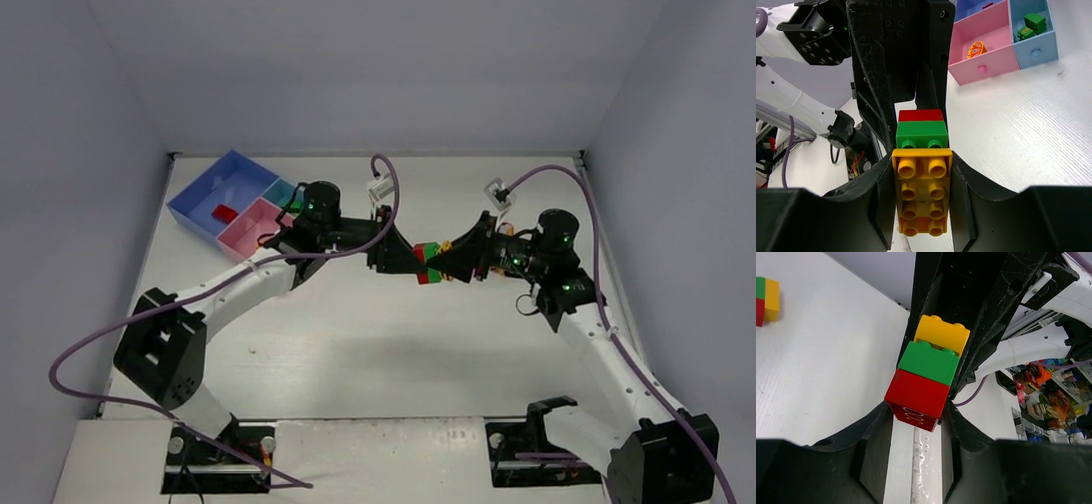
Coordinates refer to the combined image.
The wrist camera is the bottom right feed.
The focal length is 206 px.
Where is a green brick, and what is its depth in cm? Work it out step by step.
Pixel: (929, 362)
Edge pixels: (904, 352), (955, 370)
Apparent size = sqrt((955 - 904)^2 + (370 - 352)^2) = 54 px
Real size: about 3.1 cm
Depth = focal length * real size / apparent size = 206 * 3.1 / 54 = 11.8 cm
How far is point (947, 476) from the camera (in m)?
0.09
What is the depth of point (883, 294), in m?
0.59
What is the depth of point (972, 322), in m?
0.18
